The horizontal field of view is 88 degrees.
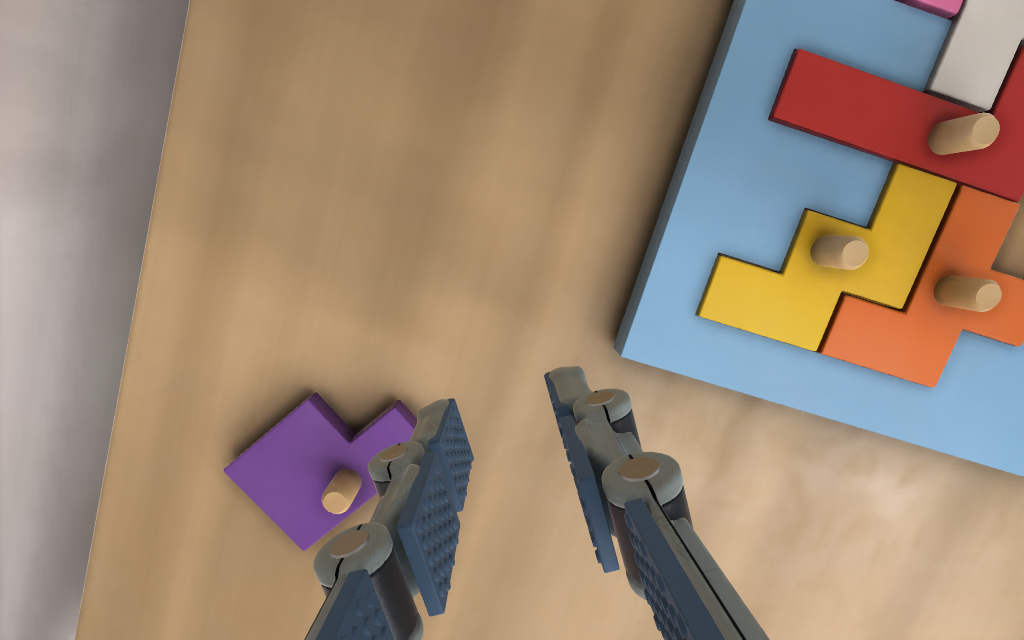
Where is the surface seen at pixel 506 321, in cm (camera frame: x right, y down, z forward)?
(-0.3, 0.1, 24.8)

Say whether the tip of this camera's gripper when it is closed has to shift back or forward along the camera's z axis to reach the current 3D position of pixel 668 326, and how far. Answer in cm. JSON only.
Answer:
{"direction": "forward", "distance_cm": 6.4}

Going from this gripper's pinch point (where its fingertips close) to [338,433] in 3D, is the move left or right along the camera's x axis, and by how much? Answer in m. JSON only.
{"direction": "left", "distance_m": 0.079}

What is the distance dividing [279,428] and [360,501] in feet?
0.167

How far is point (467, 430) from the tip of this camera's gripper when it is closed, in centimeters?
9.5

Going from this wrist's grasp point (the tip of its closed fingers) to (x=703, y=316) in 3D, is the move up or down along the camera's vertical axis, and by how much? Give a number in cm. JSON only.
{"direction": "up", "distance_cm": 4.0}

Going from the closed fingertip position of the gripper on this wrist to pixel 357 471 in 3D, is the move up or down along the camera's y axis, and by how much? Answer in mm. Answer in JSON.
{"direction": "down", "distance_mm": 33}

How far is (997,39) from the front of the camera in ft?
0.680

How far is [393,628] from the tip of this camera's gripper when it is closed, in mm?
67

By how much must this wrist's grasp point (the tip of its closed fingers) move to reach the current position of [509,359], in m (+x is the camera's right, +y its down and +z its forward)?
(0.000, -0.020, 0.086)

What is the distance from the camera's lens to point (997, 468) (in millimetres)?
244

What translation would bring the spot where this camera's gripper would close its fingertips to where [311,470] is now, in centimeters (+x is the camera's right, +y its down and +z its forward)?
(-9.3, 3.2, 8.2)

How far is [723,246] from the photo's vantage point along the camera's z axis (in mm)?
224

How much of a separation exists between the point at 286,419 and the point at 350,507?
0.169ft

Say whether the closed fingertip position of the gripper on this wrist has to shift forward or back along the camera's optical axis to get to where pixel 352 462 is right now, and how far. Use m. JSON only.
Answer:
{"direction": "forward", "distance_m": 0.081}

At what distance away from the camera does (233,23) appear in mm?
224

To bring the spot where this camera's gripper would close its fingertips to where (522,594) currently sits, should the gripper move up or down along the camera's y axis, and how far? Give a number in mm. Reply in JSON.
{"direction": "down", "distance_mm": 104}

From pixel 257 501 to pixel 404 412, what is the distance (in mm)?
82

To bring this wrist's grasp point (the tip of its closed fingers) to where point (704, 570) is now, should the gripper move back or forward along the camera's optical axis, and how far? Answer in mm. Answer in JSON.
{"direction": "back", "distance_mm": 80}

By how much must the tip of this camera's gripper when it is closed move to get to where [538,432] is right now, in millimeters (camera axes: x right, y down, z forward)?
(14, 16, 92)
